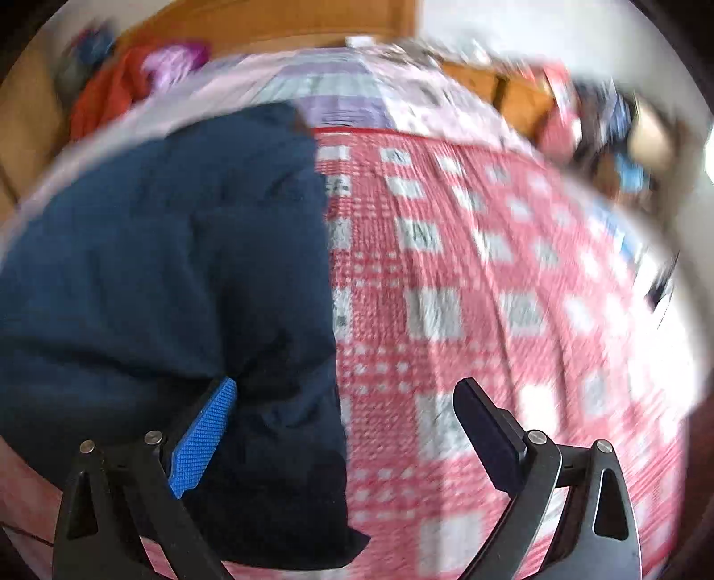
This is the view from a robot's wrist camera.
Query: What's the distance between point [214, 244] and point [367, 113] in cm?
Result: 41
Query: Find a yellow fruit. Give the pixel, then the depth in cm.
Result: not in view
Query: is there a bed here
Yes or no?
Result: yes
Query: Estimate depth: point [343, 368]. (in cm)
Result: 15
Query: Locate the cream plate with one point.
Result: not in frame
